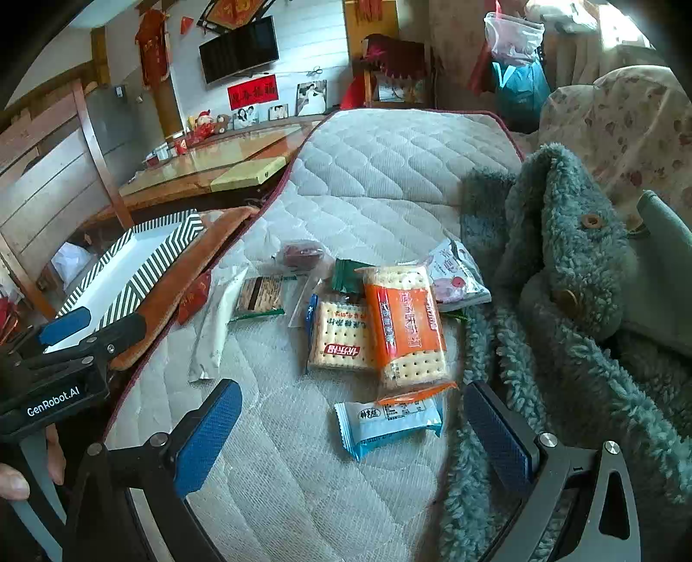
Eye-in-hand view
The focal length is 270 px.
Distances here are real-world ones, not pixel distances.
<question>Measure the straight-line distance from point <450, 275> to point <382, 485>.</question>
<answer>0.196 metres.</answer>
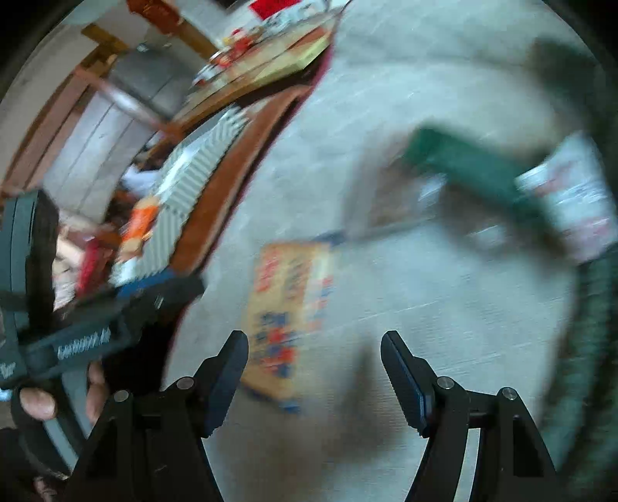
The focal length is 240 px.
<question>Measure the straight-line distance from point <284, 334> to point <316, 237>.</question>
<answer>0.078 metres.</answer>
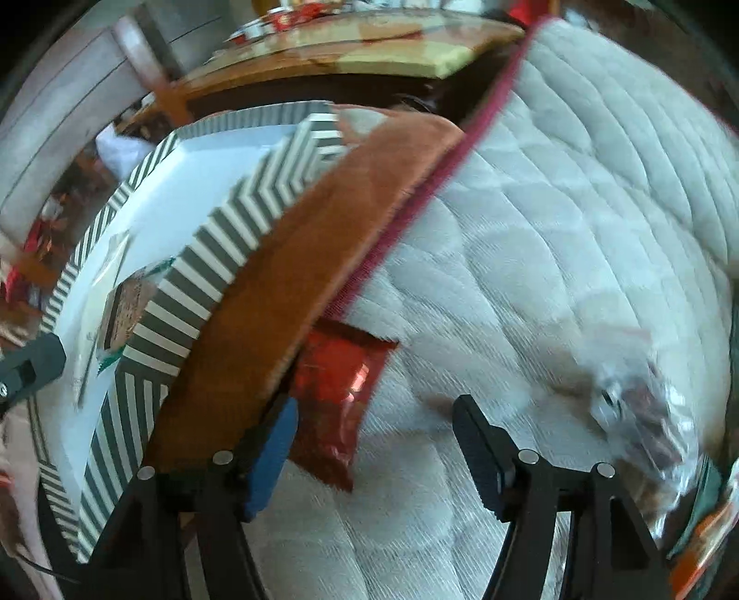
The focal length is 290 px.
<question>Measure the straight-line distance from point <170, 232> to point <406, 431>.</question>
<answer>0.207 metres.</answer>
